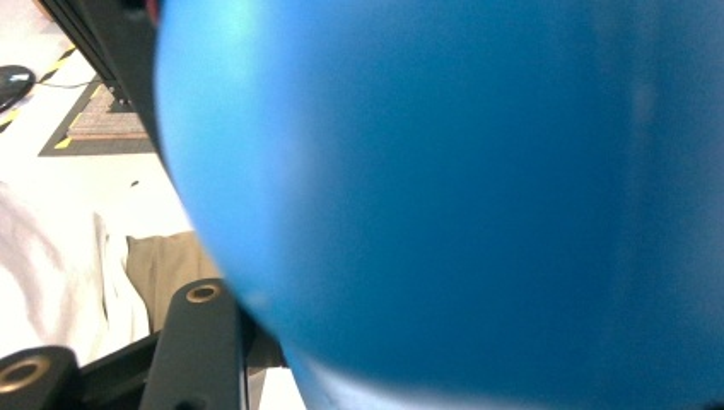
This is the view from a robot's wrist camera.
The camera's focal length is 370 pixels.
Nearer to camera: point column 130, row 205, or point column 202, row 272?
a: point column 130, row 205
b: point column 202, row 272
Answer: b: point column 202, row 272
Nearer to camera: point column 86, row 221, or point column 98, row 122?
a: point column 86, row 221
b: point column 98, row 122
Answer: a: point column 86, row 221
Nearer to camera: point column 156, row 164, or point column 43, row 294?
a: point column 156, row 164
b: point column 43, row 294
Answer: b: point column 43, row 294
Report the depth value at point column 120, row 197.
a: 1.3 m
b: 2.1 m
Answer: a: 1.3 m
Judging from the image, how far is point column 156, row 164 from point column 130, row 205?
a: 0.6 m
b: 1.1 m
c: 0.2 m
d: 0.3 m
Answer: c: 0.2 m
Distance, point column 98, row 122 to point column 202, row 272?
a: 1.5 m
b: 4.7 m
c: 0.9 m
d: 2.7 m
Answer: a: 1.5 m
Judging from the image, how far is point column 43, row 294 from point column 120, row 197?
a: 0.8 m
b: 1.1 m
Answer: b: 1.1 m
